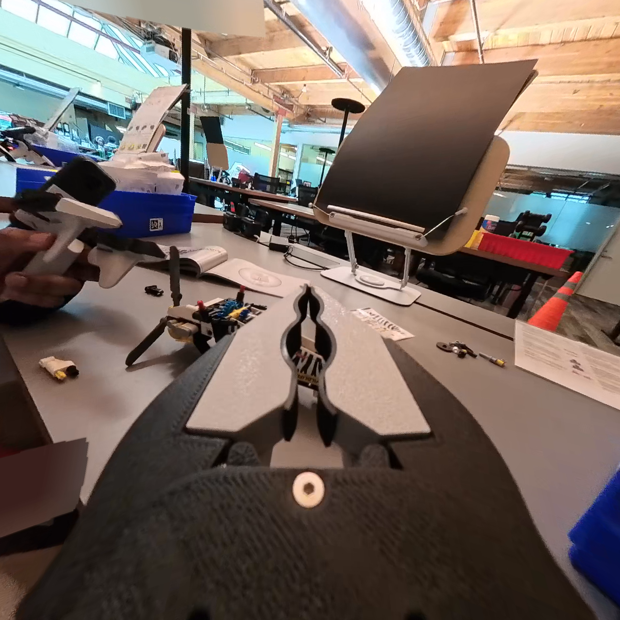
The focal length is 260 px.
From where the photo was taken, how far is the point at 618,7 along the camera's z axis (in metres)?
2.595

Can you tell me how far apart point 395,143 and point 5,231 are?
2.029ft

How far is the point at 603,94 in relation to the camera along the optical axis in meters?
4.244

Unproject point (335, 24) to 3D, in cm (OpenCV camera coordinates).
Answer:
(26.4, -294.3, 267.7)

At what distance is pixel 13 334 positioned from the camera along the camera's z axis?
9.55 inches

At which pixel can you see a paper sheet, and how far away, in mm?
(570, 365), 431 mm

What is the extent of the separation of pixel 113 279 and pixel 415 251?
1.860m

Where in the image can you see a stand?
(484, 199)

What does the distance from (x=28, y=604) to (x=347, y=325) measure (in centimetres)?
9.3

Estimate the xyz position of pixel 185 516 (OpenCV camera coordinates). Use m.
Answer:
(-0.022, 0.037, 0.046)

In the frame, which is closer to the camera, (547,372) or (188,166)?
(547,372)

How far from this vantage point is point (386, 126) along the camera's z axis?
57.1 centimetres

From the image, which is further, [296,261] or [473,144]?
[296,261]

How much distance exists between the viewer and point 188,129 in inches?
60.29

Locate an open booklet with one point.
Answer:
(218, 265)

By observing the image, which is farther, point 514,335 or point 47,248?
point 514,335

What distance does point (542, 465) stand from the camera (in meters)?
0.226

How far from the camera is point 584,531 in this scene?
0.140 metres

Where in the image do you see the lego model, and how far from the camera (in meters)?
[208,318], 0.227 meters

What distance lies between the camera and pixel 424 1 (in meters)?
3.337

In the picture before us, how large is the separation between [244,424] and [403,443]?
39 millimetres
